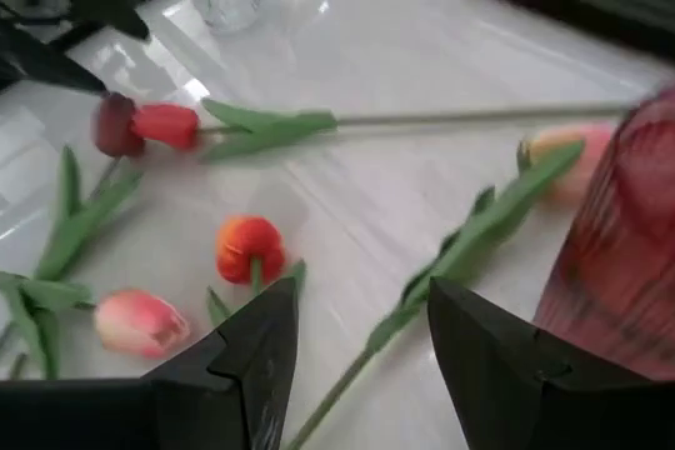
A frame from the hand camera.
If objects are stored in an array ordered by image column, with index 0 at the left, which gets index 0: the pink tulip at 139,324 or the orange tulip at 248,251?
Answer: the pink tulip
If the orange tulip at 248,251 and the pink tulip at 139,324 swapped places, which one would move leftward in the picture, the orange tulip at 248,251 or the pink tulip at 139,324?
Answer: the orange tulip
